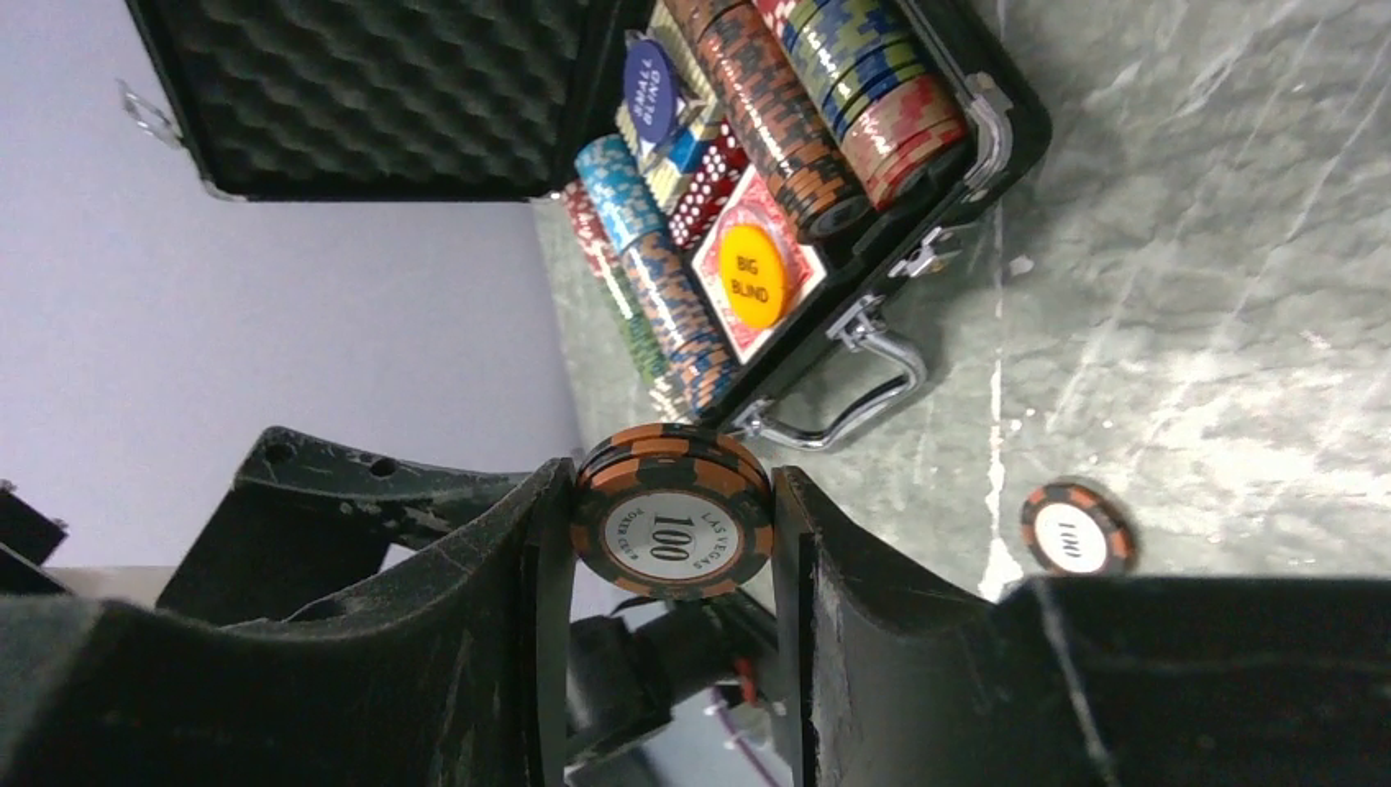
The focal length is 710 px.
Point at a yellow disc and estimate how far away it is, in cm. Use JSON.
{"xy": [750, 254], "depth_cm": 32.0}
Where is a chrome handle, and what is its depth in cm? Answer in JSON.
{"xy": [857, 328], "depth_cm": 27.9}
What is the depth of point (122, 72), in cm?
51.3
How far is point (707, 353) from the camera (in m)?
0.380
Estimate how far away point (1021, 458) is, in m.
0.269
